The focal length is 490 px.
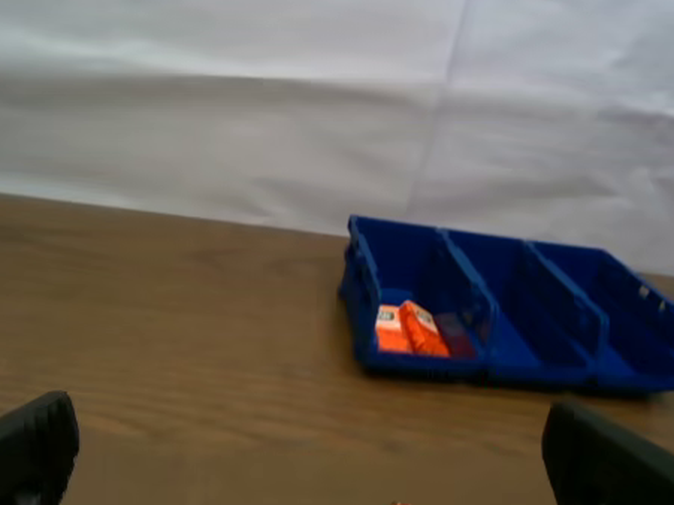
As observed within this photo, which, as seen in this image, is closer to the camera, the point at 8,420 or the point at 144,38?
the point at 8,420

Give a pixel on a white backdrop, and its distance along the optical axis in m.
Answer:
(283,97), 0.555 m

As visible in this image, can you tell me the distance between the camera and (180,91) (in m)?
0.539

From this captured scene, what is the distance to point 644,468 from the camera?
2.78 inches

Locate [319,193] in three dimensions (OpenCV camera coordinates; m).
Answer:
(-0.024, -0.075, 0.615)

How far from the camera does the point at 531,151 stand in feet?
2.048

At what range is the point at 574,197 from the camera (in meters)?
0.664

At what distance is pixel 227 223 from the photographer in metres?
0.618

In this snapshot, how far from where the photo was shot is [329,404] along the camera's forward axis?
37.5 cm

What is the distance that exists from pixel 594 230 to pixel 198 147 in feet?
1.782

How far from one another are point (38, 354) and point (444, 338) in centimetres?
34.0

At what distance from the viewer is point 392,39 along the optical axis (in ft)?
1.768

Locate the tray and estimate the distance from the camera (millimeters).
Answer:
(513, 317), 529 millimeters

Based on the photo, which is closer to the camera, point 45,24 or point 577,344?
point 577,344

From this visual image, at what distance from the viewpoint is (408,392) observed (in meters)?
0.407

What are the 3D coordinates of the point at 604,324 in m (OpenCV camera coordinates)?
(0.221, 0.060, 0.419)

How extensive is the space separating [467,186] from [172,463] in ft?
1.581

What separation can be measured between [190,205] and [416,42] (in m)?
0.330

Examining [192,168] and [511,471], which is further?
[192,168]
